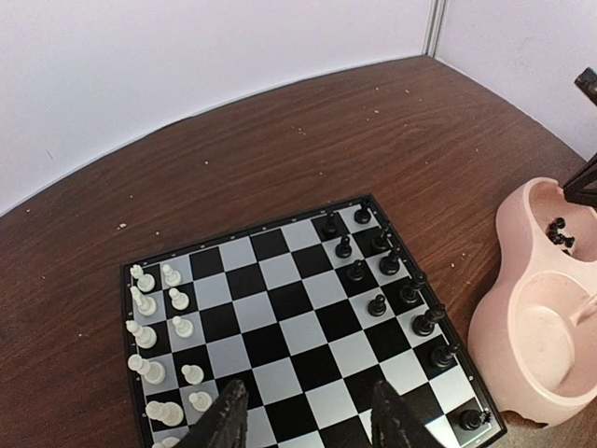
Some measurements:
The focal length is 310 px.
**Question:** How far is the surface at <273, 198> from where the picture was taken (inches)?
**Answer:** 14.3

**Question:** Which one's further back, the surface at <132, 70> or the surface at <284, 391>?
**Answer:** surface at <132, 70>

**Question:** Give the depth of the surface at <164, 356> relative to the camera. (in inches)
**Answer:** 9.2

